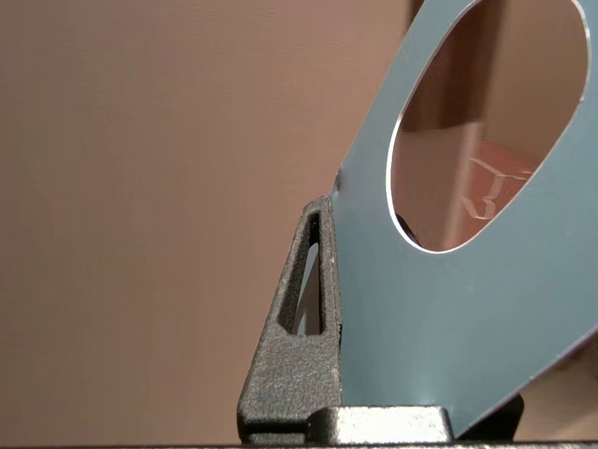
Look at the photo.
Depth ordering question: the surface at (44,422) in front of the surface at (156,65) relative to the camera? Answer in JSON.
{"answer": false}
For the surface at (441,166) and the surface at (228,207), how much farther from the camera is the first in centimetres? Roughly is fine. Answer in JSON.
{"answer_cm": 7}
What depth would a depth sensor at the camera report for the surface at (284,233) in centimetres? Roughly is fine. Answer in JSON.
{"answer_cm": 34}
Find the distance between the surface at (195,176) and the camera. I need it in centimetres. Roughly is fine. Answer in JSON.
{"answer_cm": 28}
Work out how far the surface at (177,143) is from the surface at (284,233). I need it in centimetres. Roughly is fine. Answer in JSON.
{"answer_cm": 12}
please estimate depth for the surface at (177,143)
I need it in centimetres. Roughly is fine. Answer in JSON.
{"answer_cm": 26}
